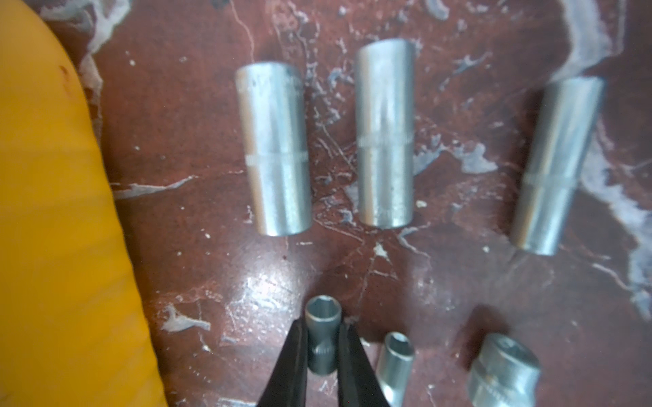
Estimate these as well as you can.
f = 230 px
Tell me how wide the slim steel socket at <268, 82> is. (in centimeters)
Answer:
1.9
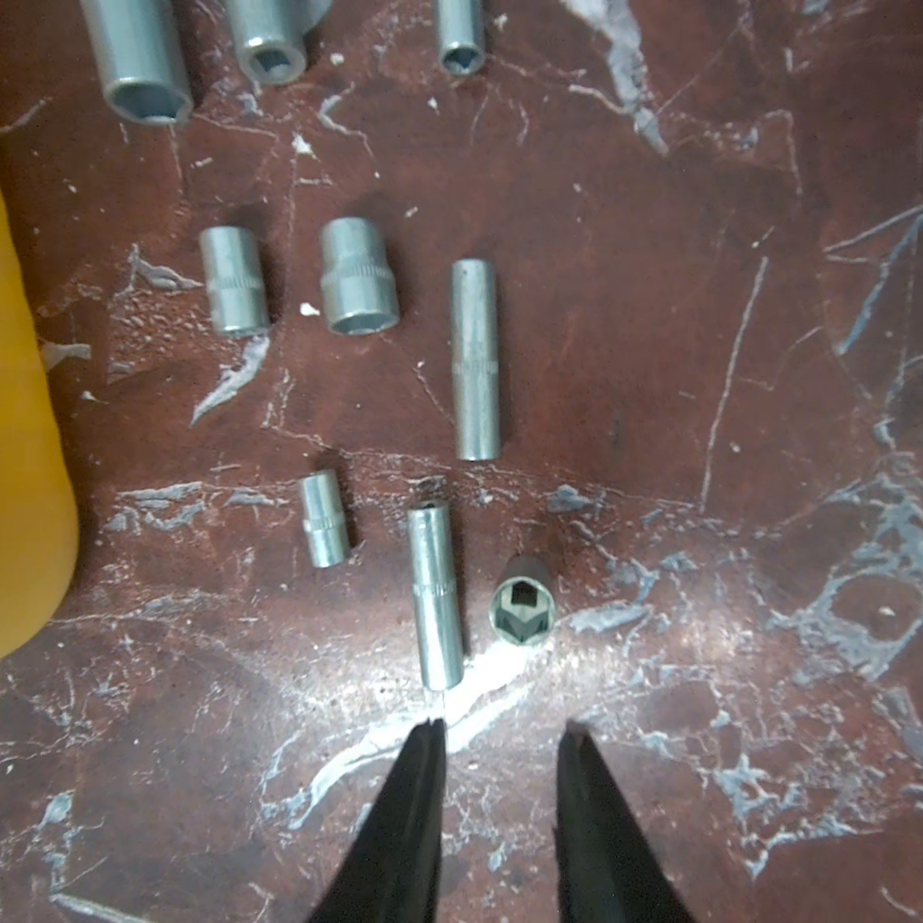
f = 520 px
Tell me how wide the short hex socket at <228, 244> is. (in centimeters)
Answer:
1.4
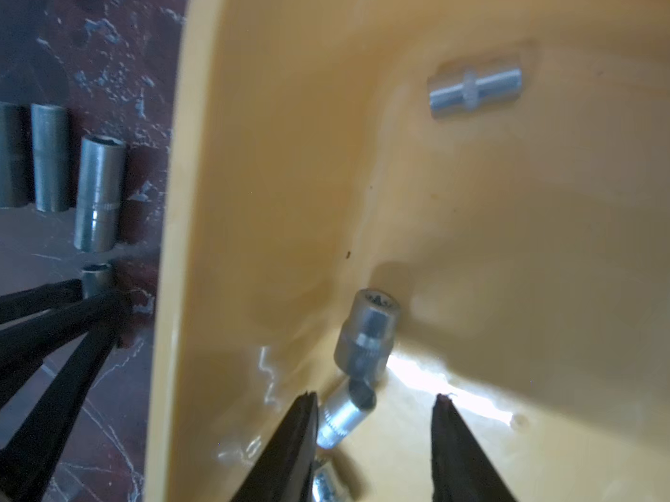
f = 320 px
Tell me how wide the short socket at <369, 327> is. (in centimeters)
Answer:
1.8
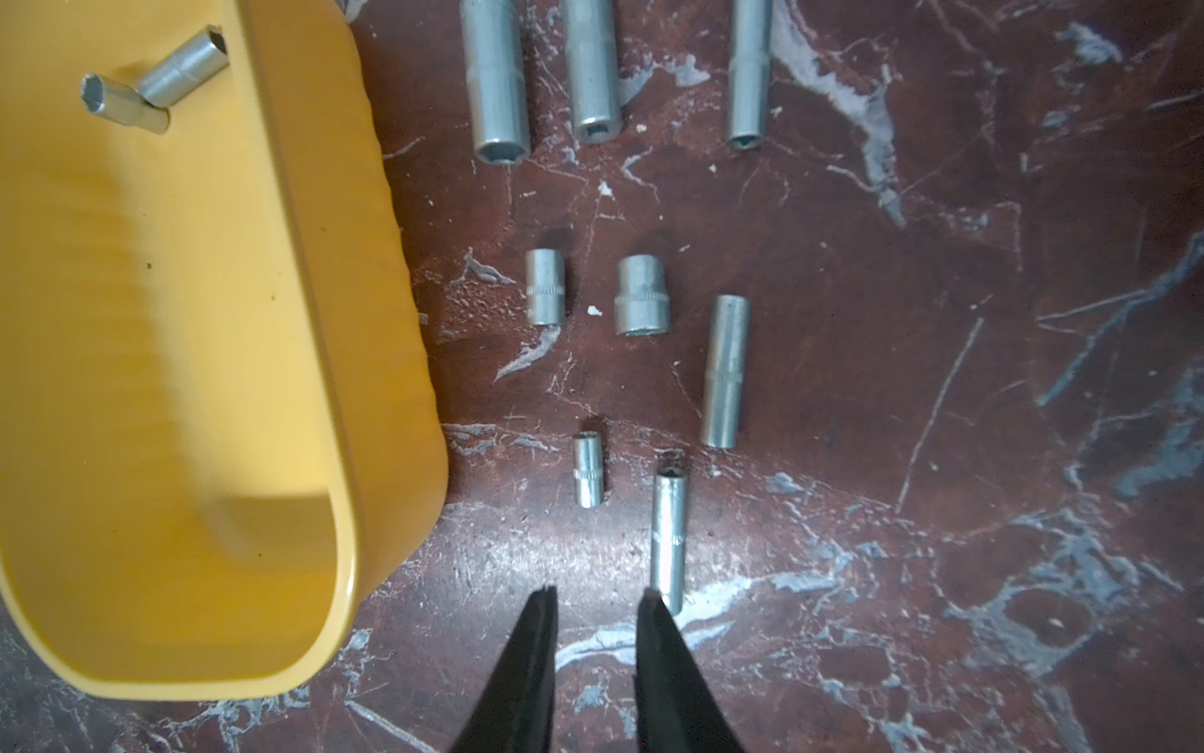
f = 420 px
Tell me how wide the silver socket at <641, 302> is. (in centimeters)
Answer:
1.6
